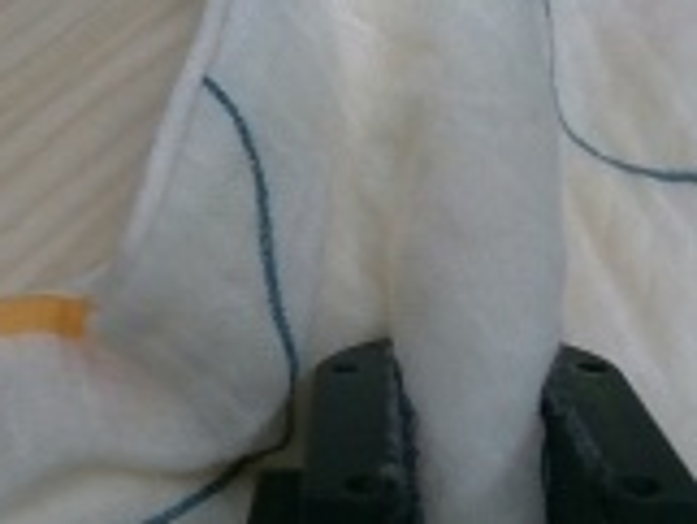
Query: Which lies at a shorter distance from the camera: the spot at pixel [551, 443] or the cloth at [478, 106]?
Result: The spot at pixel [551, 443] sits closer.
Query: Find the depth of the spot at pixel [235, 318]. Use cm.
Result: Around 10.4 centimeters.
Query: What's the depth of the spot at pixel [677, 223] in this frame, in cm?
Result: Somewhere near 11.2 centimeters.
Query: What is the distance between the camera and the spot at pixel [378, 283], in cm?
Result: About 10.8 centimeters.
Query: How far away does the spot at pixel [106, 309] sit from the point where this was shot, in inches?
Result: Maybe 4.1 inches.
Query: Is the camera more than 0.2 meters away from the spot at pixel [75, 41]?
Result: No.
